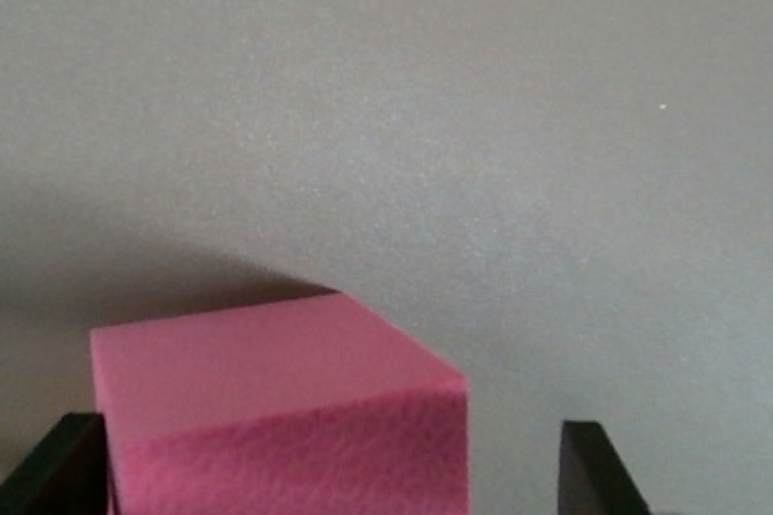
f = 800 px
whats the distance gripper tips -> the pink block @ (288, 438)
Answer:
Approx. 4.4 centimetres
